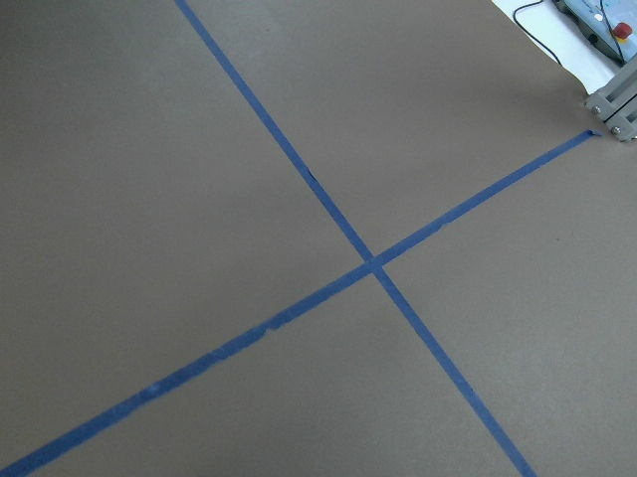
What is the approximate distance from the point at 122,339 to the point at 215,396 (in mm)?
70

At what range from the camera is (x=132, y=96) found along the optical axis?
0.387 metres

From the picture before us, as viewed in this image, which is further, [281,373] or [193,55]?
[193,55]

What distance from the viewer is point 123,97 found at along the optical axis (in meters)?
0.384

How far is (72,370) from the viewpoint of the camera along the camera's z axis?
280 mm

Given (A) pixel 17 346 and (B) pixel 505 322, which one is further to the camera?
(B) pixel 505 322

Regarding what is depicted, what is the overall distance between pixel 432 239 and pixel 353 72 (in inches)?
7.85

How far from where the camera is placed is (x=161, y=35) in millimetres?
429

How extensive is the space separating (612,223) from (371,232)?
0.271 m

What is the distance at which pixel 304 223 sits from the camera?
374 millimetres

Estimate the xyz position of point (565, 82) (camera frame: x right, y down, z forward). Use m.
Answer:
(0.304, -0.191, 0.568)

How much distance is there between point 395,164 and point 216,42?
209 mm

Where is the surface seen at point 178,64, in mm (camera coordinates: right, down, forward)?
(-128, -157, 418)

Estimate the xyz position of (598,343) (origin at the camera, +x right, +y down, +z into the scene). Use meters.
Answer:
(0.240, 0.092, 0.396)

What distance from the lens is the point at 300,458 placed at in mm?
291

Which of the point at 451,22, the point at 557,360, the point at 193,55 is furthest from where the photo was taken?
the point at 451,22

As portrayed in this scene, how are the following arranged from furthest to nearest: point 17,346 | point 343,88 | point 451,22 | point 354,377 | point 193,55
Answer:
point 451,22 > point 343,88 > point 193,55 > point 354,377 > point 17,346

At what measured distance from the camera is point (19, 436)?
0.843 feet

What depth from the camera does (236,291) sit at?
1.088 ft

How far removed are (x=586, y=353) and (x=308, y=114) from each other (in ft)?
1.053

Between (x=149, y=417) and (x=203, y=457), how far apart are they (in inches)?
1.59

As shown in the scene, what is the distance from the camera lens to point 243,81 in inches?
16.88
